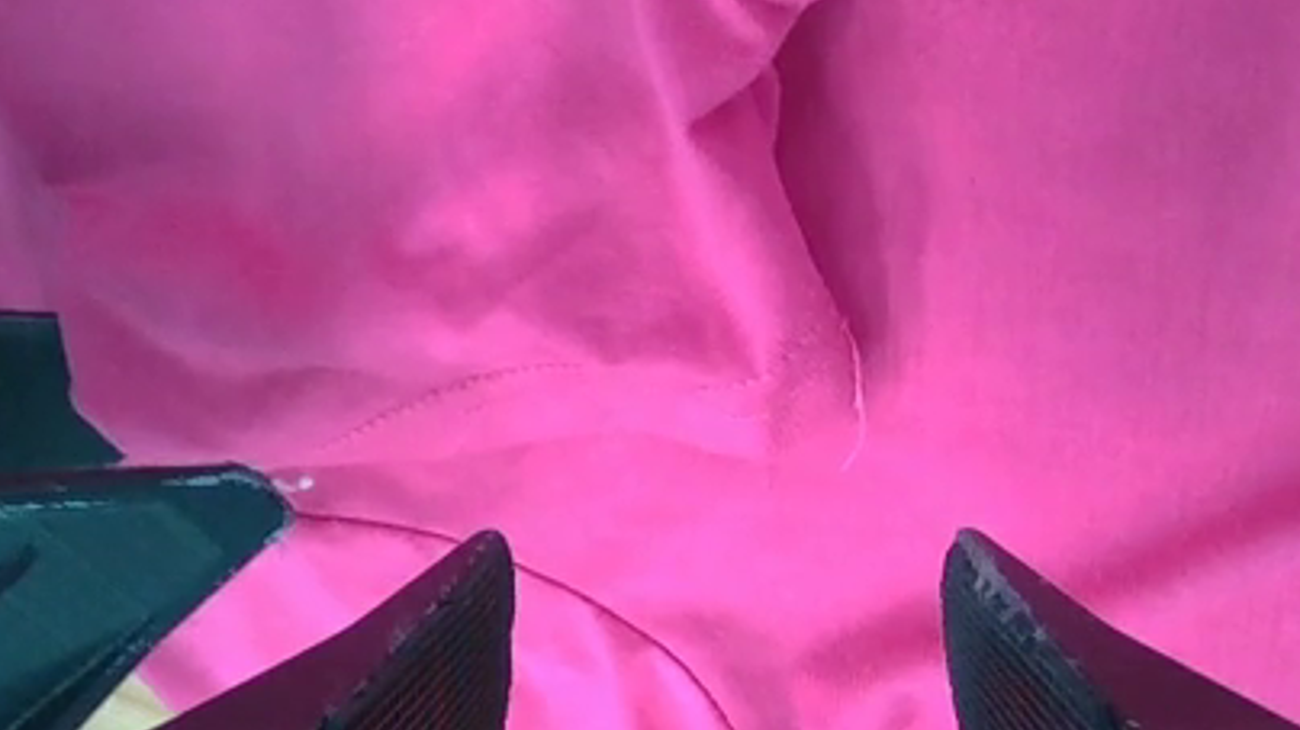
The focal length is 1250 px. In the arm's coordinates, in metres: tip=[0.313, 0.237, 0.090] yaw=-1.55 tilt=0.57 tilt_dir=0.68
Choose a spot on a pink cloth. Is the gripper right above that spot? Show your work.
Pink cloth: pixel (712, 114)
Spot straight below the gripper: (890, 356)
Error right in the picture ≈ -0.021 m
Error up in the picture ≈ 0.043 m
Picture right, in the arm's axes = (cos(yaw), sin(yaw)) = (cos(-1.55), sin(-1.55)) = (0.021, -1.000)
Picture up, in the arm's axes = (-sin(yaw), cos(yaw)) = (1.000, 0.021)
Move = error right × picture right + error up × picture up = -0.021 × (0.021, -1.000) + 0.043 × (1.000, 0.021) = (0.043, 0.022) m
Target = tip + move = (0.313, 0.237) + (0.043, 0.022) = (0.356, 0.259) m
Length of the move = √(0.043² + 0.022²) = 0.048 m
Lined up (within 0.02 m)? 0.048 ≥ 0.02, so no
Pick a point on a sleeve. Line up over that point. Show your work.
Sleeve: pixel (371, 82)
Spot straight below the gripper: (890, 356)
Error right in the picture ≈ -0.092 m
Error up in the picture ≈ 0.041 m
Picture right, in the arm's axes = (cos(yaw), sin(yaw)) = (cos(-1.55), sin(-1.55)) = (0.021, -1.000)
Picture up, in the arm's axes = (-sin(yaw), cos(yaw)) = (1.000, 0.021)
Move = error right × picture right + error up × picture up = -0.092 × (0.021, -1.000) + 0.041 × (1.000, 0.021) = (0.039, 0.093) m
Target = tip + move = (0.313, 0.237) + (0.039, 0.093) = (0.352, 0.330) m
Length of the move = √(0.039² + 0.093²) = 0.101 m
Lined up already (within 0.02 m)? 0.101 ≥ 0.02, so no
